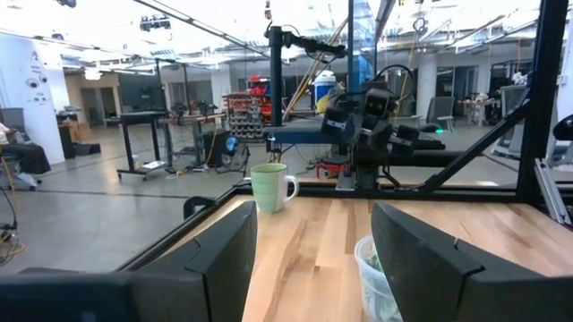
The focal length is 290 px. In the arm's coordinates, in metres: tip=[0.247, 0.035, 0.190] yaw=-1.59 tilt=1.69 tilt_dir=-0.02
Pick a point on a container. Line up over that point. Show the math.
Container: pixel (376, 282)
Going straight down, the gripper lands: below the image
Offset right in the image ≈ 0.075 m
Offset up in the image ≈ 0.167 m
Image right, in the arm's axes = (cos(yaw), sin(yaw)) = (cos(-1.59), sin(-1.59)) = (-0.019, -1.000)
Image up, in the arm's axes = (-sin(yaw), cos(yaw)) = (1.000, -0.019)
Move = offset right · image right + offset up · image up = 0.075 · (-0.019, -1.000) + 0.167 · (1.000, -0.019) = (0.166, -0.078) m
Target = tip + move = (0.247, 0.035) + (0.166, -0.078) = (0.413, -0.043) m
Length of the move = √(0.166² + (-0.078)²) = 0.183 m
Lined up to begin with (within 0.02 m)? 0.183 ≥ 0.02, so no
